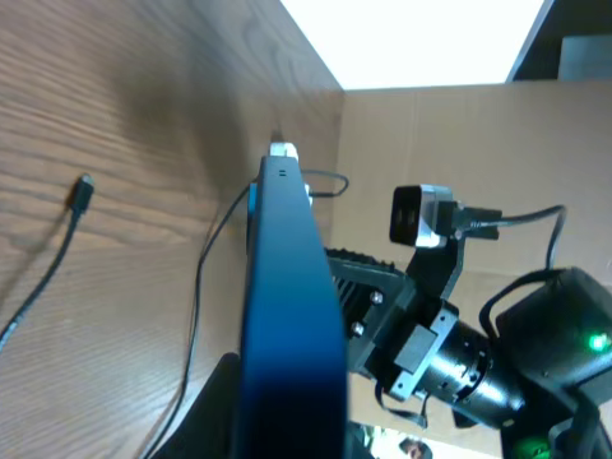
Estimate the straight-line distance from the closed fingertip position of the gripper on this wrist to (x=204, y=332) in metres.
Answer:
0.42

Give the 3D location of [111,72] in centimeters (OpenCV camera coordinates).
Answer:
(-15.1, -12.2, 30.8)

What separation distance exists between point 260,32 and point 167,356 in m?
0.43

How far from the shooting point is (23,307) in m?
0.25

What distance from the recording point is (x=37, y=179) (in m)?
0.26

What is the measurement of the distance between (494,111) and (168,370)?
84.5 centimetres

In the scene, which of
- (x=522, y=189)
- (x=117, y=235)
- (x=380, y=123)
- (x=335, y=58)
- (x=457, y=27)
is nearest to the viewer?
(x=117, y=235)

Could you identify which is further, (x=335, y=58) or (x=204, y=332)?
(x=335, y=58)

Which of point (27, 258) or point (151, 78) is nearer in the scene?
point (27, 258)

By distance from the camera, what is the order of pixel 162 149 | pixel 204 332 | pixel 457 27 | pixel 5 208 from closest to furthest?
pixel 5 208
pixel 162 149
pixel 204 332
pixel 457 27

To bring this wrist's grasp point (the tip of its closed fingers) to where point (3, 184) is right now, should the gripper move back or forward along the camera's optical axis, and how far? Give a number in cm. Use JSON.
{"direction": "forward", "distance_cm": 13.9}

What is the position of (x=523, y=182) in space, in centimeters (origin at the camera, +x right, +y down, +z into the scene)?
(45.5, -9.8, 90.7)

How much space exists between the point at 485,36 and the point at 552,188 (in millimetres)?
361

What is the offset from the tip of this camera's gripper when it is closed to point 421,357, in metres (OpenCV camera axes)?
(0.074, 0.039, 0.146)

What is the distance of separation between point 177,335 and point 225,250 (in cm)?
12.9

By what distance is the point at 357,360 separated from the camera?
0.797 feet

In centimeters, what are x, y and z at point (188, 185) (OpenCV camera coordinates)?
(-12.4, -4.6, 42.7)

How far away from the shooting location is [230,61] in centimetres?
48.7

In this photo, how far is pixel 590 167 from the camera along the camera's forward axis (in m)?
0.87

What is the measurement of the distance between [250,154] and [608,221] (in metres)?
0.74

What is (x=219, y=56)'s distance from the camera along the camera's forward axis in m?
0.46

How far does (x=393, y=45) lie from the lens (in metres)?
0.77

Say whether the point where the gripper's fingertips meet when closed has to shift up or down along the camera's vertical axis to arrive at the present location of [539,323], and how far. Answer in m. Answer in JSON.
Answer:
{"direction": "down", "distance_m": 0.024}

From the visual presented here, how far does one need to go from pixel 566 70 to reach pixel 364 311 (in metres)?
0.91

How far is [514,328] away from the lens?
0.28m

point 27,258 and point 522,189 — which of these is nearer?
point 27,258

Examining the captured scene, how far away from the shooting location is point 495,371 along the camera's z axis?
281mm
